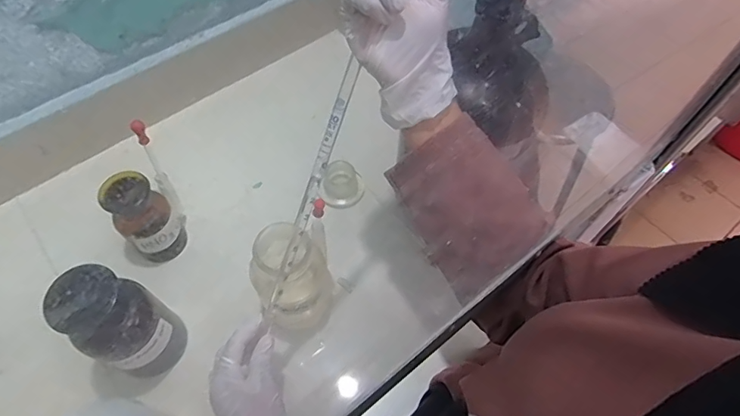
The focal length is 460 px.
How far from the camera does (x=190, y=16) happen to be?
2.265 ft

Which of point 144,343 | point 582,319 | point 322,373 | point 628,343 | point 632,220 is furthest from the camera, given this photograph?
point 632,220

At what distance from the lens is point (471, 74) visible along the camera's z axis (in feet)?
1.496

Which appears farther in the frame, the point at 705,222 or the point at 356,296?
the point at 705,222

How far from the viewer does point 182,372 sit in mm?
566

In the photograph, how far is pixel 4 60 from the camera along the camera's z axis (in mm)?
577

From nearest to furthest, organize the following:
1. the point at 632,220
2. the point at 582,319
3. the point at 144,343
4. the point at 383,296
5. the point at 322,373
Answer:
the point at 582,319
the point at 144,343
the point at 322,373
the point at 383,296
the point at 632,220

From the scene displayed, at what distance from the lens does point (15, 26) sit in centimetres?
56.0

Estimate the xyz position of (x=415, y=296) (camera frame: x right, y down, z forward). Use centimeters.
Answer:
(6.2, 11.9, 62.7)

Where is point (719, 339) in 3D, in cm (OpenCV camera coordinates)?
(16.6, 6.3, 22.1)

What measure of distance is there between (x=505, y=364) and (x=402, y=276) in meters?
0.299

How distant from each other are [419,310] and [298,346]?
16.4cm

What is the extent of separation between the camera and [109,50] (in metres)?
0.652

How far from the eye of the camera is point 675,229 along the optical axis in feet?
5.626

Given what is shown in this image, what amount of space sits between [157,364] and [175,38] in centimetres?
46.6

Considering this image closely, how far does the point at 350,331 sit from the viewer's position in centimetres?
60.0

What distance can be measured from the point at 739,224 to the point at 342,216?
5.794 ft

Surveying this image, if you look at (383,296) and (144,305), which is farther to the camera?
(383,296)

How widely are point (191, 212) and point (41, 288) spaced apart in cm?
21.6

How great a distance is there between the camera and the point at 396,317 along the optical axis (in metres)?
0.614

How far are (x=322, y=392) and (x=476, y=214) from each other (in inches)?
11.96

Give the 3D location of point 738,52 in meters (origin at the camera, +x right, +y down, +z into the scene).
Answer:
(0.299, -0.126, 0.376)

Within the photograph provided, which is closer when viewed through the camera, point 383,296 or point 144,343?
point 144,343
